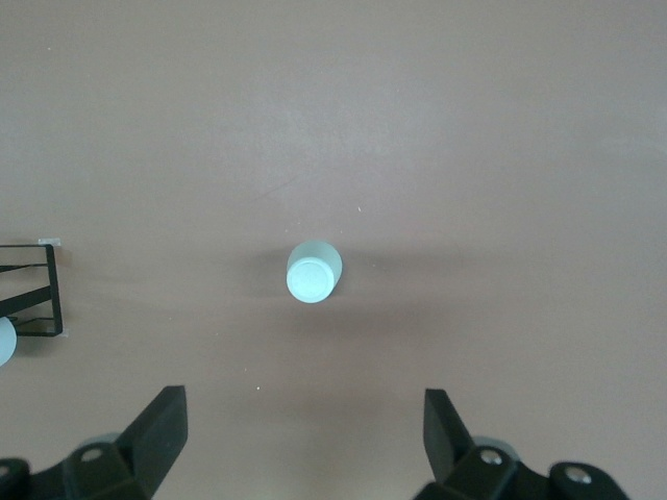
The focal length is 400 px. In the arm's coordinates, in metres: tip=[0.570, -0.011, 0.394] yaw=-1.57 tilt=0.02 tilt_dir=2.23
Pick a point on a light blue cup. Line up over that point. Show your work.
Light blue cup: pixel (314, 263)
Where the gripper would land: (329, 267)
Gap right in the image ≈ -0.017 m
Gap up in the image ≈ 0.006 m
Image right, in the arm's axes = (cos(yaw), sin(yaw)) = (cos(-1.57), sin(-1.57)) = (0.001, -1.000)
Image up, in the arm's axes = (-sin(yaw), cos(yaw)) = (1.000, 0.001)
Move = gap right × image right + gap up × image up = -0.017 × (0.001, -1.000) + 0.006 × (1.000, 0.001) = (0.006, 0.017) m
Goal = tip + move = (0.570, -0.011) + (0.006, 0.017) = (0.576, 0.006) m
Length of the move = √(0.006² + 0.017²) = 0.018 m
Lined up already (within 0.02 m)? 0.018 < 0.02, so yes
